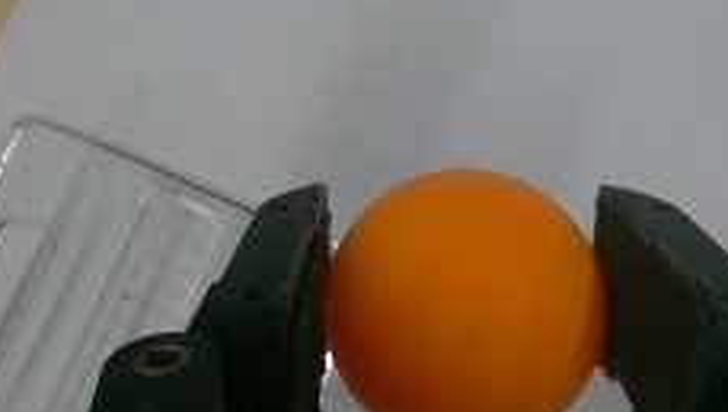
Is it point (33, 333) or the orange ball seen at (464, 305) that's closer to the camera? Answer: the orange ball seen at (464, 305)
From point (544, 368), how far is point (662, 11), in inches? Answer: 8.9 inches
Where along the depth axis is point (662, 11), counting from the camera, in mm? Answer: 262 millimetres
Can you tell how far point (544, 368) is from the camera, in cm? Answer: 7.9 centimetres
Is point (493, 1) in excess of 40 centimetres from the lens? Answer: nope
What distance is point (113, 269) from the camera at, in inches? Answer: 12.4 inches
